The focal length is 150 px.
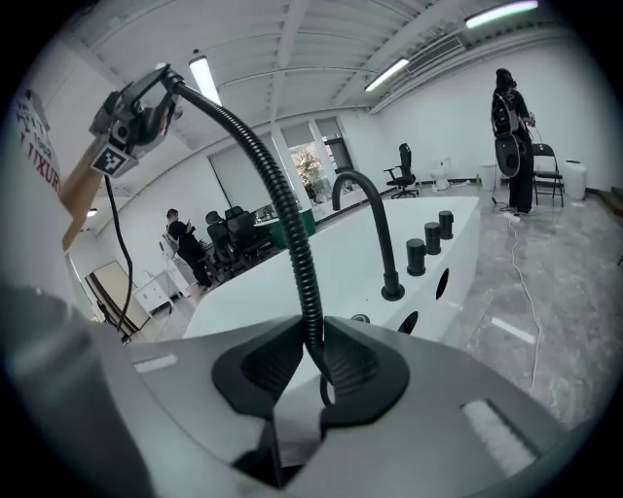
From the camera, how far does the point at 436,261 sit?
0.326m

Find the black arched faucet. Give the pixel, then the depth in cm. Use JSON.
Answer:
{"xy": [384, 231], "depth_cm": 26.9}

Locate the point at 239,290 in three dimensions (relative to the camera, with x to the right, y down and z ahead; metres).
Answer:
(-0.443, 0.264, 0.779)

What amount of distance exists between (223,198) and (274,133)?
1953 mm

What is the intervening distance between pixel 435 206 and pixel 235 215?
9.323 feet

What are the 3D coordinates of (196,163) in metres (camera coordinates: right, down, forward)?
(-2.696, -1.837, 2.495)

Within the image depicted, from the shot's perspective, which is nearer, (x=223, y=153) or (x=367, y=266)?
(x=367, y=266)

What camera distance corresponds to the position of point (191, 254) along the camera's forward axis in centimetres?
217.6

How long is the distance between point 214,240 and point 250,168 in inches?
82.23

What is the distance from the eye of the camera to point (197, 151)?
2335mm

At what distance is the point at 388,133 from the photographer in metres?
3.486

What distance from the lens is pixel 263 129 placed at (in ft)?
9.181

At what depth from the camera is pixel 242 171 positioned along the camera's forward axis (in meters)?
3.033

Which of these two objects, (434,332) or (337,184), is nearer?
(337,184)

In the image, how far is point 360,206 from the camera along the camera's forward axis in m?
3.872

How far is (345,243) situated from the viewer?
0.993 m

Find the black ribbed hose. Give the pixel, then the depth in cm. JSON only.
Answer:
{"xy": [282, 204], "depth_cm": 8.1}

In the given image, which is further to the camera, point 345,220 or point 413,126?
point 413,126

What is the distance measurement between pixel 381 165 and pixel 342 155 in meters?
1.251
